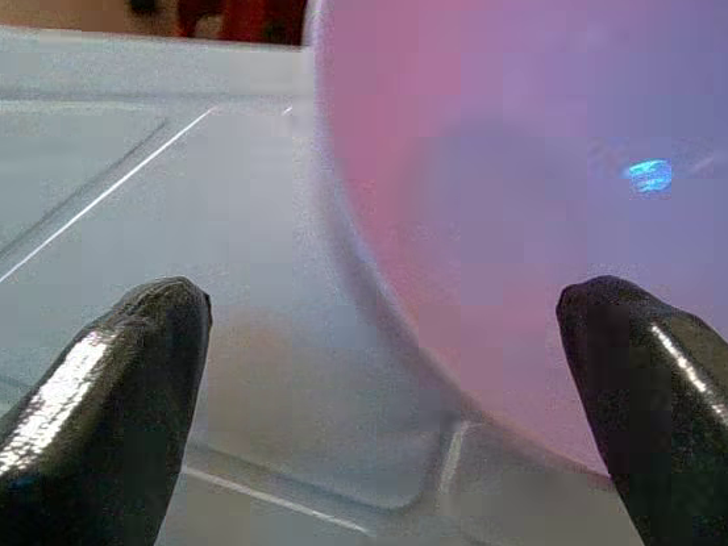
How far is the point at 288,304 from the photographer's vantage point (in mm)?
133

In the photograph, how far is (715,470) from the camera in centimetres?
6.0

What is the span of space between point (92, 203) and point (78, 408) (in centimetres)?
8.8

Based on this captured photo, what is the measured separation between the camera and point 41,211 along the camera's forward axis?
0.422 feet

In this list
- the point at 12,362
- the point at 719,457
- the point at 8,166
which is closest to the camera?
the point at 719,457

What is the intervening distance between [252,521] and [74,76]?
134mm

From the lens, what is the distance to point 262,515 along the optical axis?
0.348 feet

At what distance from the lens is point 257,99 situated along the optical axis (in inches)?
6.96

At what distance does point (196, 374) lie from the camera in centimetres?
9.2

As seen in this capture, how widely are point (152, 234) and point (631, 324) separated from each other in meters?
0.11

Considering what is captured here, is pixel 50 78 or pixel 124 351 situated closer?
pixel 124 351

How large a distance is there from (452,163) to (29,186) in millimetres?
106

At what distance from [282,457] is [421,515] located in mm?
34

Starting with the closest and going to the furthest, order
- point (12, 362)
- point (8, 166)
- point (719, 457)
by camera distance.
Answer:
1. point (719, 457)
2. point (12, 362)
3. point (8, 166)

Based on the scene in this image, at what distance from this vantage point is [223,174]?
153 mm

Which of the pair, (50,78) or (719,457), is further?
(50,78)

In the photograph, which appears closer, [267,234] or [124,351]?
[124,351]

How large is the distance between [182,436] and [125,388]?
0.02 m

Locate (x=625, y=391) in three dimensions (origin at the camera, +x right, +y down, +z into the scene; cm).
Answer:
(3.9, 1.7, 7.7)

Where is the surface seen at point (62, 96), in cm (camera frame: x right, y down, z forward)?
(-8.4, -4.9, 15.1)

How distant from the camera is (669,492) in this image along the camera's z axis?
0.221 ft

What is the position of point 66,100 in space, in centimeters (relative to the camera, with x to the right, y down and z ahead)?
(-8.3, -4.8, 15.1)

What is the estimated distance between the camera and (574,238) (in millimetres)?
150
